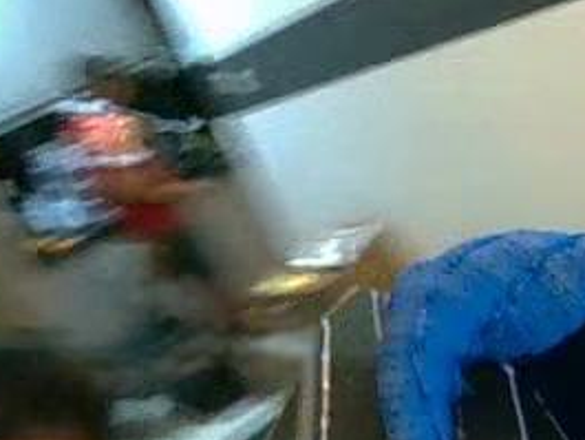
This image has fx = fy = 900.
(1) Point x=383, y=432 and point x=45, y=370: which is further from the camera?
Solution: point x=45, y=370
(2) What depth would a depth sensor at the camera report for point x=411, y=304?
Solution: 87 millimetres
(3) How far away does point x=345, y=399 sit from the point where this was shot?
Solution: 81 millimetres
